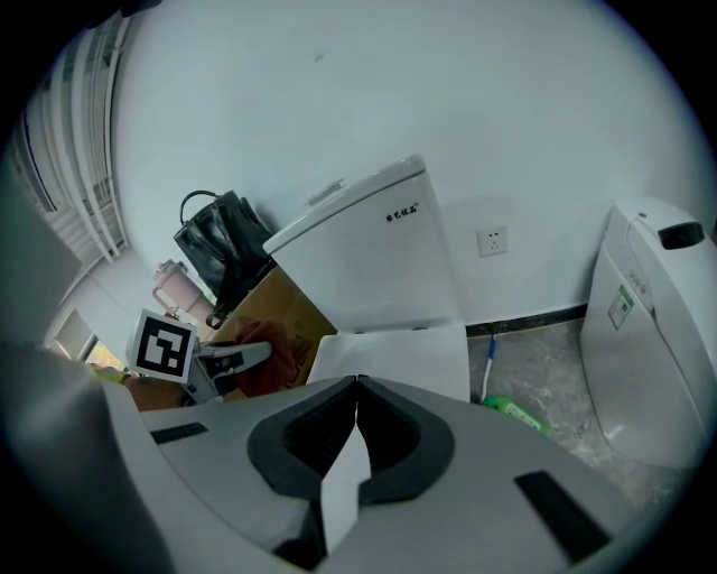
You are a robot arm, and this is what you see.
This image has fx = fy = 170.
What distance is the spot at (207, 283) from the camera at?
421 mm
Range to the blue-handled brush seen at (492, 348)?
566 mm
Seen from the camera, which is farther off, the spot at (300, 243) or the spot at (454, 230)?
the spot at (454, 230)
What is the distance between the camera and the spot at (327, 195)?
260 mm
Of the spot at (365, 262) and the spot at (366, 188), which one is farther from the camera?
the spot at (365, 262)
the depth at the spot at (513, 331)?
554 mm
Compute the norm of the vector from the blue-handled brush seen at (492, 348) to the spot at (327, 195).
774 mm
